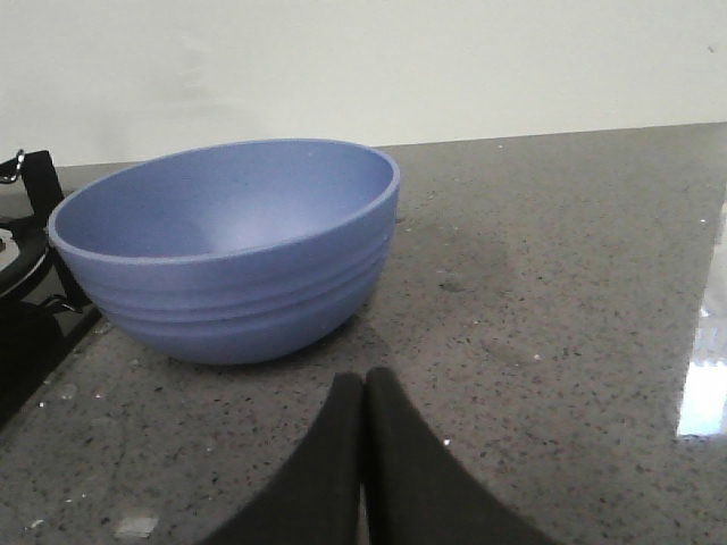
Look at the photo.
How wide does the hand have to open to take the periwinkle bowl @ <206, 269>, in cm?
=> My estimate is 11.9 cm.
Camera-to-periwinkle bowl @ <206, 269> range, in cm?
=> It's 18.4 cm away.
